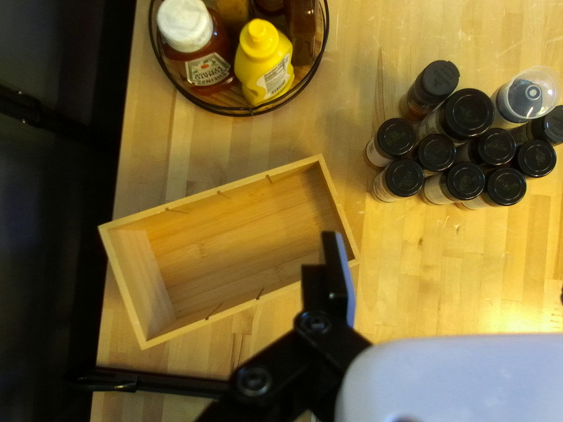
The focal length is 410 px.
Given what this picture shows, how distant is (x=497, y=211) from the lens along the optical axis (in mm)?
567

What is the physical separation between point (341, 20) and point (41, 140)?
49.7 cm

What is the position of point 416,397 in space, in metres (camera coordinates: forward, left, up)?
(0.069, -0.023, -0.032)

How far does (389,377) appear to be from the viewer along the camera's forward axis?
0.07 m

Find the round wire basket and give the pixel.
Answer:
[240,113]

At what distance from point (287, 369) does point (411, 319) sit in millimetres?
512

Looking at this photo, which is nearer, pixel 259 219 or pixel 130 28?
pixel 259 219

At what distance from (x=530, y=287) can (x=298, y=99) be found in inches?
16.36

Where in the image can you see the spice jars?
(467, 114)

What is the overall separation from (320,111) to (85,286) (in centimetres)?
55.2

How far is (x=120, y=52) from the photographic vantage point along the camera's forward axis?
81.6 centimetres

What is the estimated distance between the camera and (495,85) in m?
0.58

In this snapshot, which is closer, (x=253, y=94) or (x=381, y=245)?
(x=253, y=94)

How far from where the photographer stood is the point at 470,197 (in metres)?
0.46

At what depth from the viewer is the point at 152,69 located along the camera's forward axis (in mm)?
599

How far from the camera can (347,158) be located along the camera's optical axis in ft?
1.90

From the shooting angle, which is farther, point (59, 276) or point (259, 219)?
point (59, 276)

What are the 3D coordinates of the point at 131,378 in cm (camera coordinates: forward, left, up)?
(55.6, 20.4, -22.8)

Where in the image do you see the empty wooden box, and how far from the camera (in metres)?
(211, 193), 0.487 metres

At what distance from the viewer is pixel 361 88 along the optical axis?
1.918ft

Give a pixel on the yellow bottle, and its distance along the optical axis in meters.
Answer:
[263, 62], 0.440 meters
